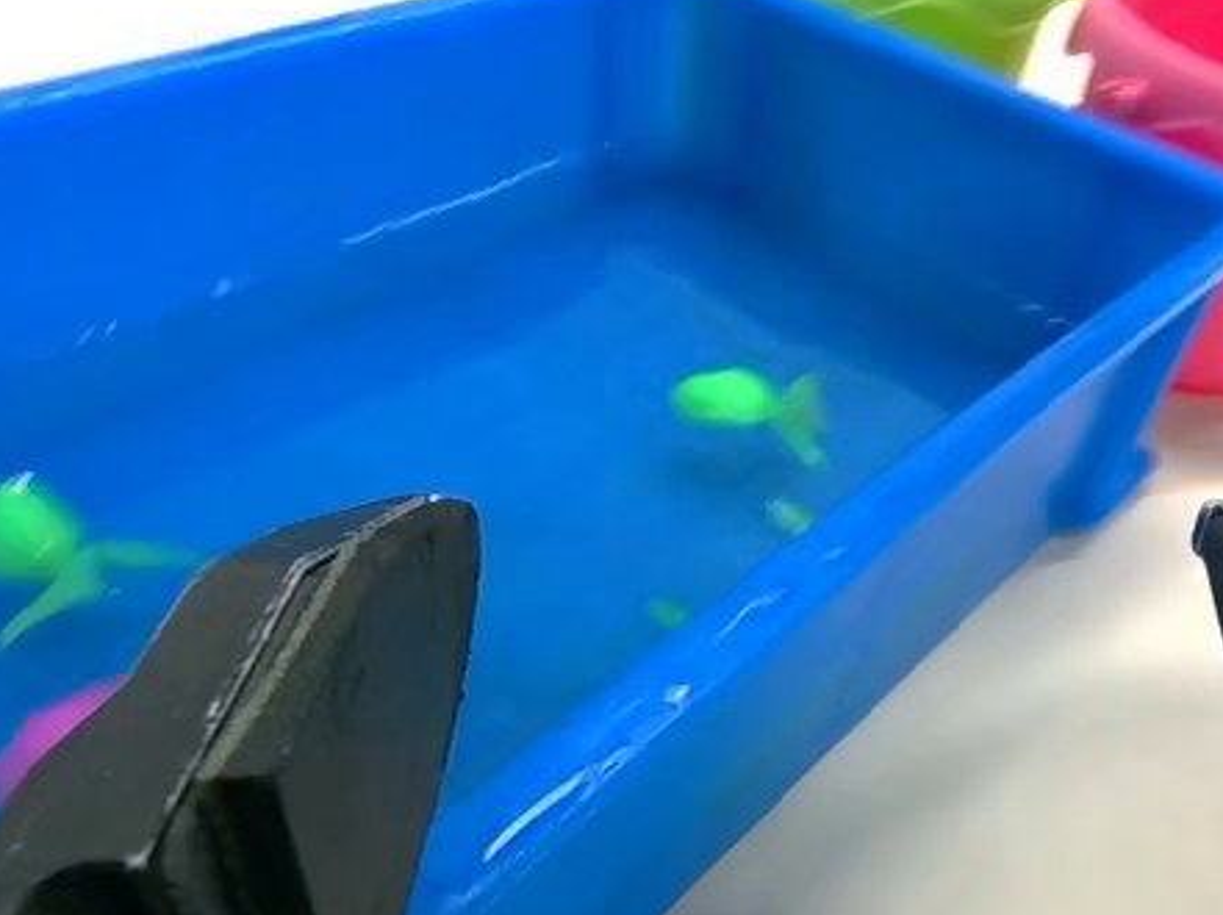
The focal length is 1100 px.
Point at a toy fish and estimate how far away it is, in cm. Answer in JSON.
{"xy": [736, 397], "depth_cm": 28.1}
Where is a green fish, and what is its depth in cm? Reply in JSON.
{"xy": [20, 530], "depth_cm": 20.4}
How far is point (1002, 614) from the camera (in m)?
0.258
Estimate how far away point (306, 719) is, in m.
0.061
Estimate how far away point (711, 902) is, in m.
0.200
